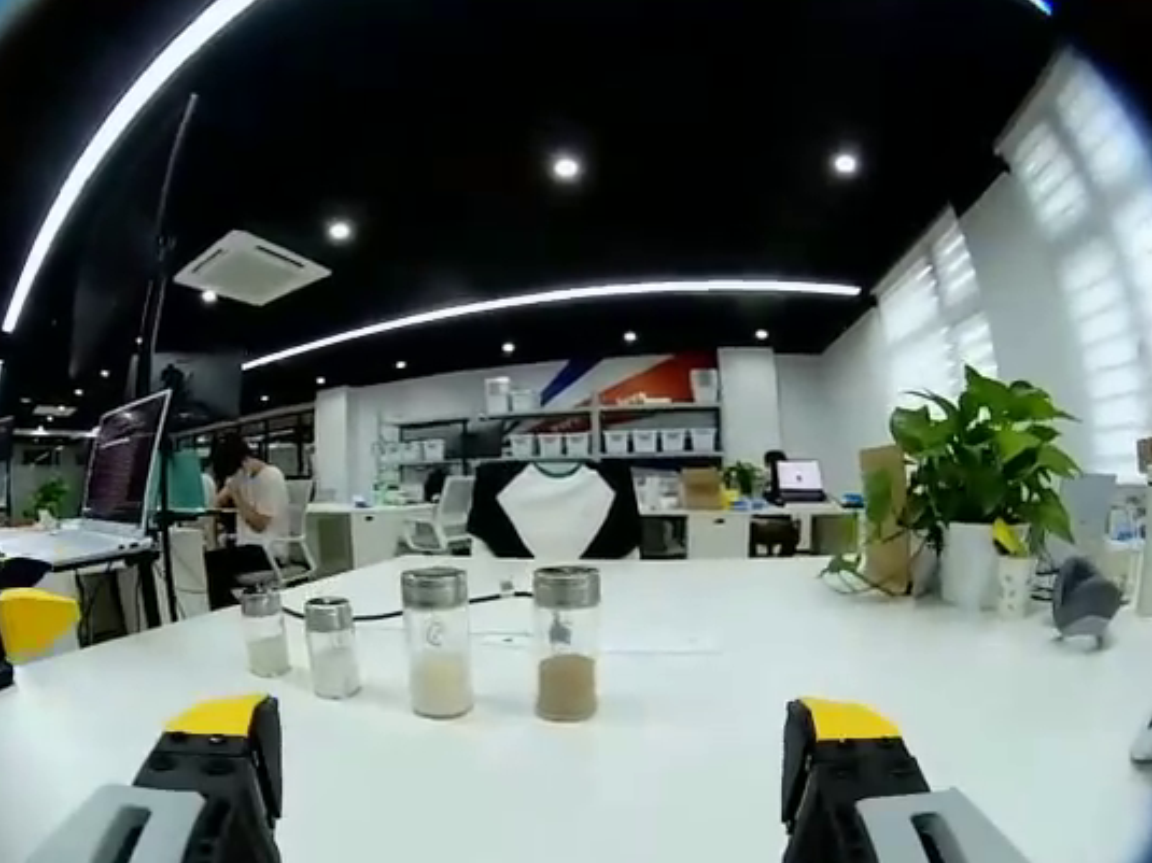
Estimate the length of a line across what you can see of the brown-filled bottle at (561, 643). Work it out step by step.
Physical size ≈ 4.7 cm
Endpoints: (537, 643), (597, 643)
Size in the image = 597 - 537 = 60 px
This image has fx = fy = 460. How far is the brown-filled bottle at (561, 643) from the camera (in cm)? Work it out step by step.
Distance from the camera = focal length * physical size / size in the image = 460 * 4.7 / 60 = 36.0 cm
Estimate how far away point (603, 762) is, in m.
0.270
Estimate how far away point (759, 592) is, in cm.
69.0
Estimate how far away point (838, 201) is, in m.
2.108
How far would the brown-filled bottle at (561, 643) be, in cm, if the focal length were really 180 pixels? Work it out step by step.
Distance from the camera = focal length * physical size / size in the image = 180 * 4.7 / 60 = 14.1 cm
